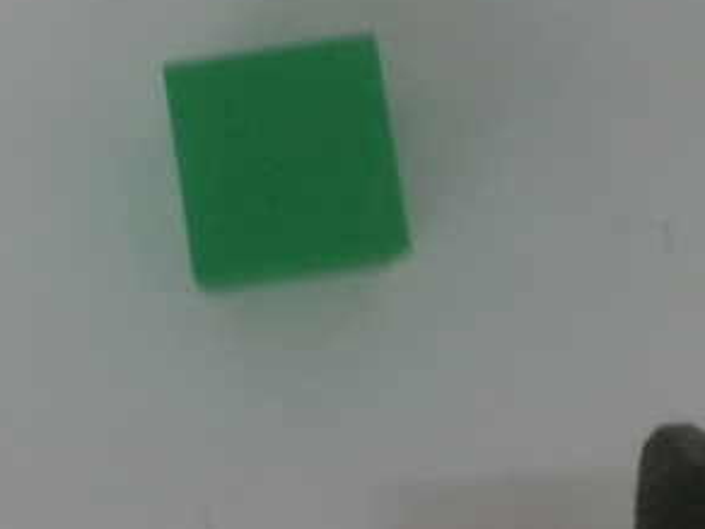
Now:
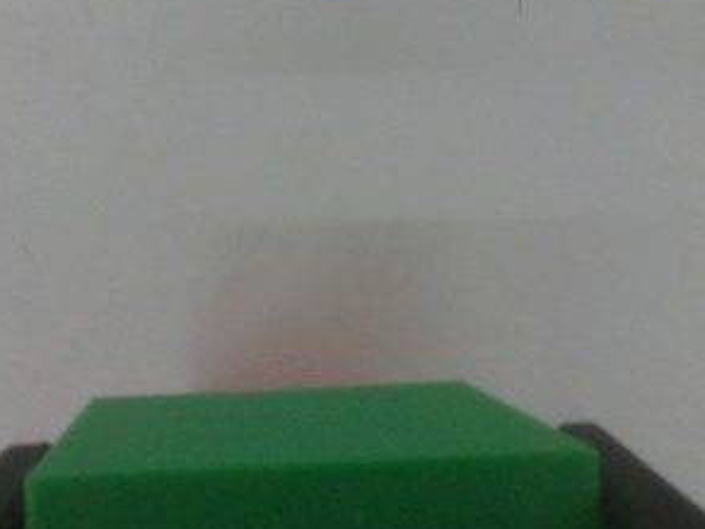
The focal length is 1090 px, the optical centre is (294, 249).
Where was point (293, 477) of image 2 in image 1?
moved
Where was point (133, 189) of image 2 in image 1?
[324, 448]
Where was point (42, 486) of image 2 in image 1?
on the gripper
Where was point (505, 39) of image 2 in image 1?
[676, 281]
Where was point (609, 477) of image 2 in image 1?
on the gripper
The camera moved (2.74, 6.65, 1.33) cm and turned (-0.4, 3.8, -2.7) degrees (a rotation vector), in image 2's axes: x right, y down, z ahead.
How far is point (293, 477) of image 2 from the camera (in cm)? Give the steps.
Same point in image 1: it moved, so can't triangulate
Depth by eye ≈ 10.8 cm
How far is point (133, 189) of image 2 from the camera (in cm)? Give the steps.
Same point in image 1: (324, 448)
Lens distortion: small
Corrected for the turn = (324, 448) rotated by (0.4, -3.8, 2.7) degrees = (242, 440)
Shift in y = 440 − 189 = 251 px
Pixels from centre = 440 − 249 = 191 px
Depth = (focal length × move down − pixels from centre × move ahead) ÷ shift = (1090 × 6.65 − 191 × 1.33) ÷ 251 = (7248.5 − 254.03) ÷ 251 = 6994.47 ÷ 251 = 27.9 cm
